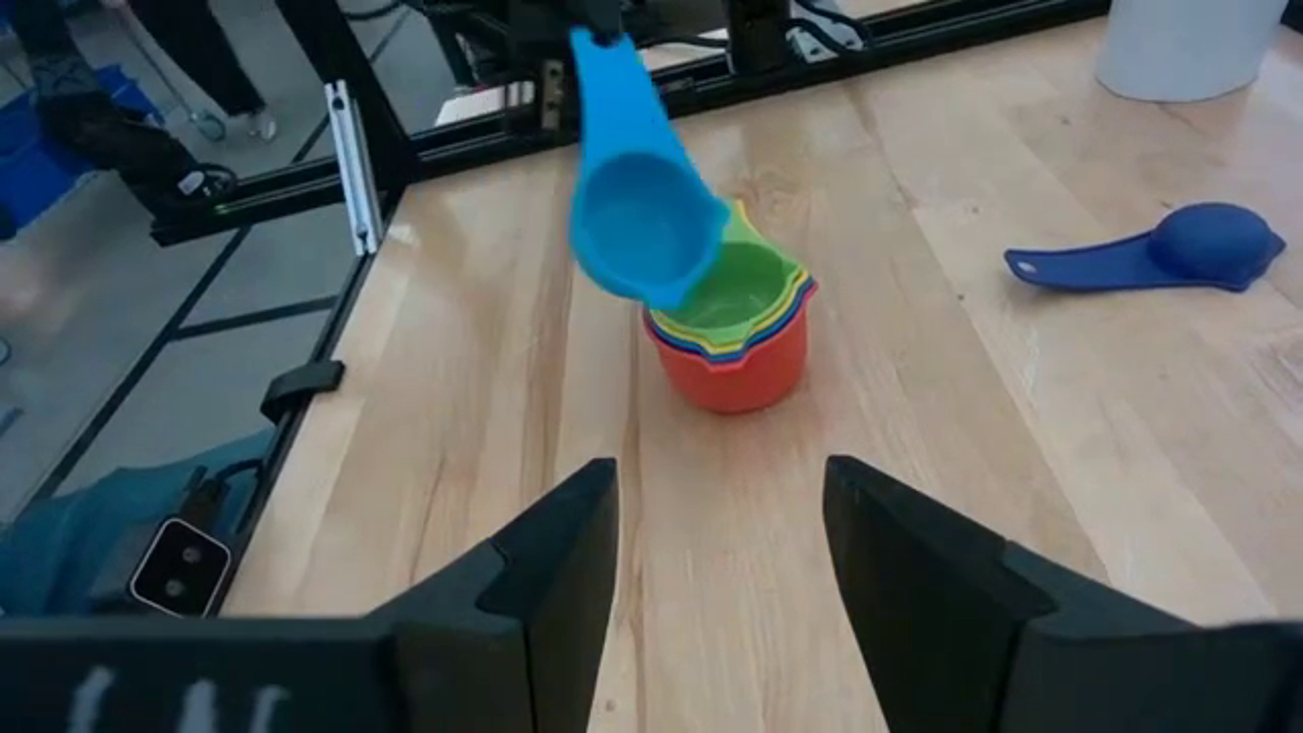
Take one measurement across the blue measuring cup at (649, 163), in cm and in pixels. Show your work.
Actual size ≈ 10.1 cm
Endpoints: (649, 76), (649, 304)
Size in pixels = 304 - 76 = 228 px
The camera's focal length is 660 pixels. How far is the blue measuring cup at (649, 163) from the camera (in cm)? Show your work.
Depth = focal length × actual size / size in pixels = 660 × 10.1 / 228 = 29.2 cm
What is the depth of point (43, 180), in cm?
257.8
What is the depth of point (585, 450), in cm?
36.0
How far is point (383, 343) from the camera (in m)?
0.475
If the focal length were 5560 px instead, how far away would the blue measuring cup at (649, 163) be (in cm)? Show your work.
Depth = focal length × actual size / size in pixels = 5560 × 10.1 / 228 = 246.3 cm
